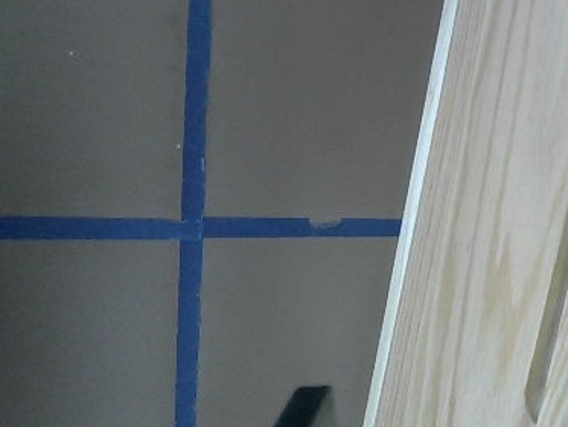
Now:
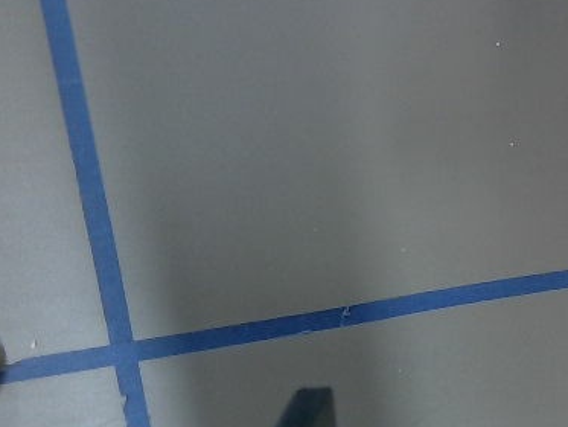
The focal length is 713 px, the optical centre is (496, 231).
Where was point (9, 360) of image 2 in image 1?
out of view
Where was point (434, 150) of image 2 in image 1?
out of view
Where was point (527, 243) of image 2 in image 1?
[82, 177]
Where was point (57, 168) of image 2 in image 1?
out of view
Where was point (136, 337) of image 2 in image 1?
out of view
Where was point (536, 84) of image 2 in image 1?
out of view
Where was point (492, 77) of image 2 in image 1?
out of view
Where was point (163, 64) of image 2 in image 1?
out of view
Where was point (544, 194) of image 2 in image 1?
[112, 122]
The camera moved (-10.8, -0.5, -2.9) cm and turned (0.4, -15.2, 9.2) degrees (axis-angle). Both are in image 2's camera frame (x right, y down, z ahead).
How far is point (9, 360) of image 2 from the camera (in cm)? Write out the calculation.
Same point in image 1: out of view, so can't triangulate
Depth ≈ 31.2 cm
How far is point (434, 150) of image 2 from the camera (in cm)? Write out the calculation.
Same point in image 1: out of view, so can't triangulate
Depth ≈ 34.5 cm
